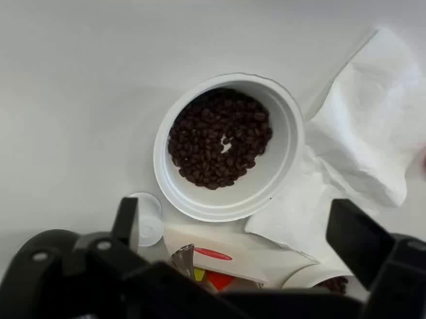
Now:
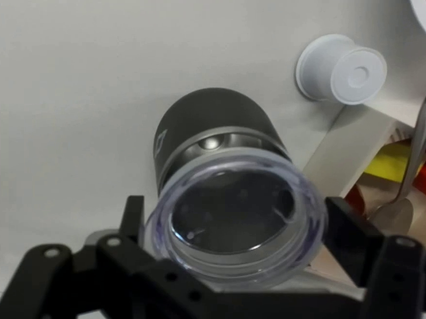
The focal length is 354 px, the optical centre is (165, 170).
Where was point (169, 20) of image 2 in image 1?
[23, 192]
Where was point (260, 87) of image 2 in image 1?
[95, 225]
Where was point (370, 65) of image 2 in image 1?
[152, 224]
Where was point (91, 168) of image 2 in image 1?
out of view
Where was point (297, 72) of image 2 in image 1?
hidden
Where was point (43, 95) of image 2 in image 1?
out of view
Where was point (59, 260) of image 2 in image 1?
on the gripper
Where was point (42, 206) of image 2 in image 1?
out of view
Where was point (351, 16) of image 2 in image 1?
[149, 181]
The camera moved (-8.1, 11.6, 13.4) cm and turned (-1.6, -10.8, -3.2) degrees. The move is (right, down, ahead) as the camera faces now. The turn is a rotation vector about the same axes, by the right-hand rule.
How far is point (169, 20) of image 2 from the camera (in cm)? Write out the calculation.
Same point in image 1: (23, 192)
Lens distortion: small
With the camera's turn undone = (23, 192) rotated by (1.6, 10.8, 3.2) degrees = (95, 175)
Disparity in y = 175 - 20 = 155 px
Pixels from centre = 175 - 170 = 5 px
Depth = (focal length × move down - pixels from centre × move ahead) / disparity = (354 × 11.6 - 5 × 13.4) / 155 = (4106.4 - 67) / 155 = 4039.4 / 155 = 26.1 cm
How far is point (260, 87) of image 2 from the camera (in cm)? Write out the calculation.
Same point in image 1: (95, 225)
Lens distortion: small
With the camera's turn undone = (95, 225) rotated by (1.6, 10.8, 3.2) degrees = (160, 212)
Disparity in y = 212 - 87 = 125 px
Pixels from centre = 212 - 170 = 42 px
Depth = (focal length × move down - pixels from centre × move ahead) / disparity = (354 × 11.6 - 42 × 13.4) / 125 = (4106.4 - 562.8) / 125 = 3543.6 / 125 = 28.3 cm
